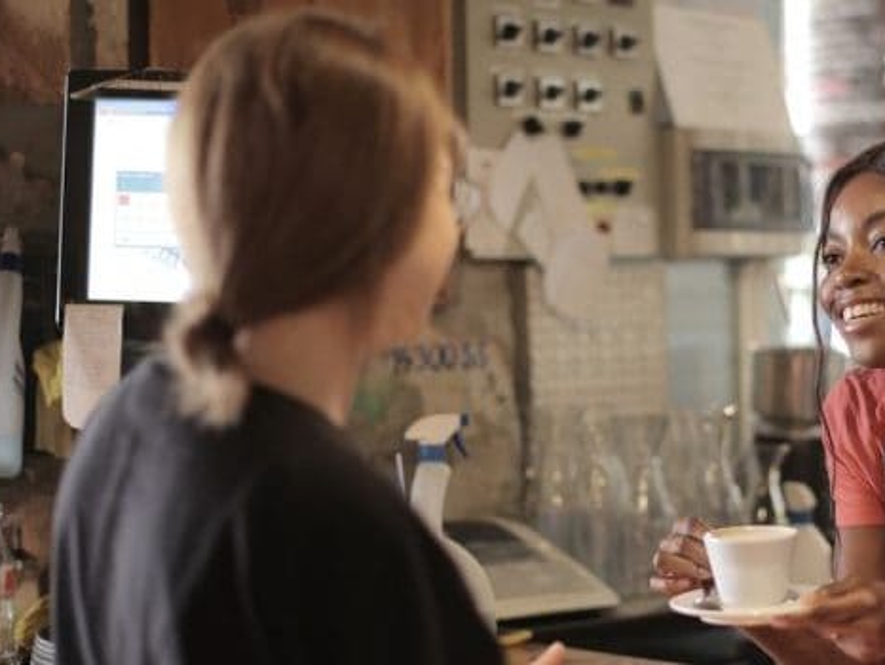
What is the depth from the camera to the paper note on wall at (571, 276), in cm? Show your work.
Edge pixels: (577, 229), (577, 323)
Actual size across the view ≈ 22.2 cm
Size in the image = 323 − 229 = 94 px
Focal length ≈ 1850 px
Distance from the camera = focal length × actual size ÷ size in the image = 1850 × 22.2 ÷ 94 = 436.9 cm
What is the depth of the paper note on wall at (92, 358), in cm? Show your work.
Edge pixels: (86, 303), (82, 428)
Actual size across the view ≈ 21.0 cm
Size in the image = √((86 − 82)² + (428 − 303)²) = 125 px
Distance from the camera = focal length × actual size ÷ size in the image = 1850 × 21.0 ÷ 125 = 310.8 cm
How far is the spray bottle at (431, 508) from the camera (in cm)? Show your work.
Edge pixels: (458, 414), (492, 629)
Actual size across the view ≈ 38.7 cm
Size in the image = √((492 − 458)² + (629 − 414)²) = 218 px
Distance from the camera = focal length × actual size ÷ size in the image = 1850 × 38.7 ÷ 218 = 328.4 cm
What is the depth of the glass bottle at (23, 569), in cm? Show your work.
Edge pixels: (6, 520), (19, 619)
Actual size across the view ≈ 17.9 cm
Size in the image = √((19 − 6)² + (619 − 520)²) = 100 px
Distance from the camera = focal length × actual size ÷ size in the image = 1850 × 17.9 ÷ 100 = 331.1 cm
